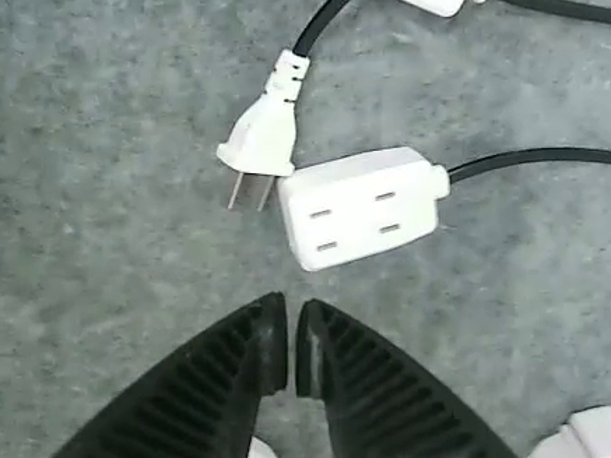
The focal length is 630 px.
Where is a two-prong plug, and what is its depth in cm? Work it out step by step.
Position in the image: (259, 143)
Edges: (242, 115), (293, 149)
Size in the image = √((293 − 242)² + (149 − 115)²) = 61 px
Physical size ≈ 2.0 cm
Distance = focal length × physical size ÷ size in the image = 630 × 2.0 ÷ 61 = 20.7 cm
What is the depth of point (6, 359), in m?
0.232
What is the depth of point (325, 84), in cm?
20.7
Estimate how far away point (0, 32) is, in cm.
18.1
